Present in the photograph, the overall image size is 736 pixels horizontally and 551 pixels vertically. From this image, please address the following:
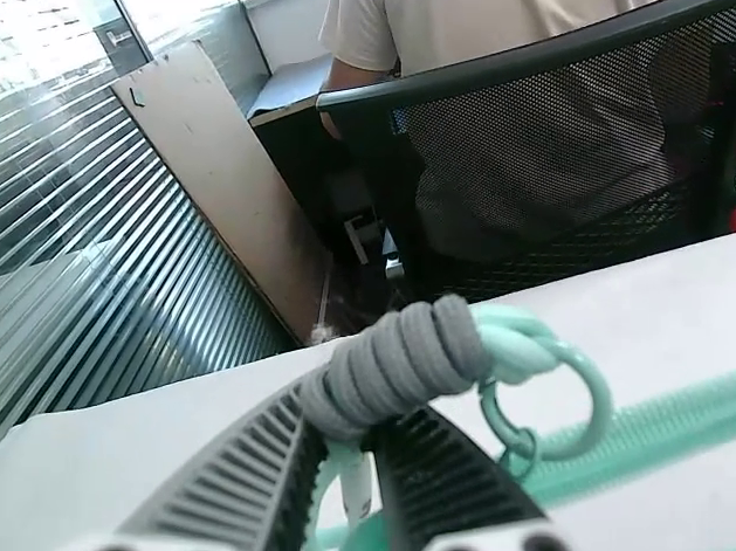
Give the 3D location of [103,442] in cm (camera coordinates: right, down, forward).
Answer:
(-27.3, 17.3, 55.0)

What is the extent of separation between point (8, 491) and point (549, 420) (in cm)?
53.7

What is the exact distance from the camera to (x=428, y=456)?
0.10 meters

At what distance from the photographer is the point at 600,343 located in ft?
1.35

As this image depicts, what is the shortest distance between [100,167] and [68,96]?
0.13 m

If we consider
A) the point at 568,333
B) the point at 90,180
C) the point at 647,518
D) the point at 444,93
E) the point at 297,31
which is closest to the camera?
the point at 647,518

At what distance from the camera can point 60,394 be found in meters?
0.74

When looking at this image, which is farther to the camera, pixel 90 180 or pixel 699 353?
pixel 90 180

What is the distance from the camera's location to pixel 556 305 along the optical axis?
46.1 centimetres

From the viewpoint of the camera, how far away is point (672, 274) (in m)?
0.44

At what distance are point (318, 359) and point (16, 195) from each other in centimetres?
56.0

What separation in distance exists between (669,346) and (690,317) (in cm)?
3.5

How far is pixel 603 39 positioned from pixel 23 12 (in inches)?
35.59

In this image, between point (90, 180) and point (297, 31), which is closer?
point (90, 180)

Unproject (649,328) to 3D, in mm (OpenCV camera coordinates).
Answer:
(216, 40, 405)

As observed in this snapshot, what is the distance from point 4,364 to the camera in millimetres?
676

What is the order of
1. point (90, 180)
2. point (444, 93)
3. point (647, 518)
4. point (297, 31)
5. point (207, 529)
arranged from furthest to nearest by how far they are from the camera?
point (297, 31) > point (90, 180) > point (444, 93) > point (647, 518) > point (207, 529)

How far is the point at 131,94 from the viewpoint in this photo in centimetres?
104.2

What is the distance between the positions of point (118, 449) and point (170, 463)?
8.4 cm

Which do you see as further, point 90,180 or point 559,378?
point 90,180

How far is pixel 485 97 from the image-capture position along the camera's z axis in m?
0.62

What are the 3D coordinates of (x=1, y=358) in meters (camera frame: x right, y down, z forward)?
(-0.467, 0.106, 0.677)

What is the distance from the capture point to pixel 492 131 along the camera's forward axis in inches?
26.34
